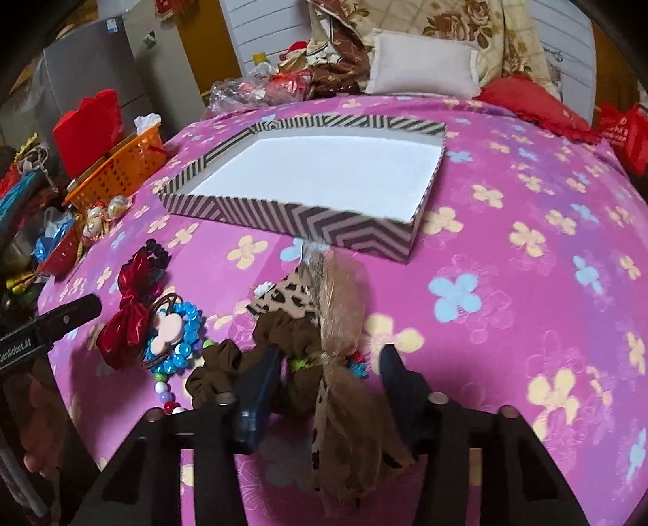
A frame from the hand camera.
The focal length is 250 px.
What depth does the camera see point (446, 356) at? In millimetres, please. Reply in plain English.

123 mm.

Roughly how much farther back than point (379, 498) is point (514, 327)? In millimetres, please. Reply in plain English.

37 mm farther.

dist point (479, 234) to point (458, 197)? In millimetres, please. Reply in plain English.

Approximately 53 mm.

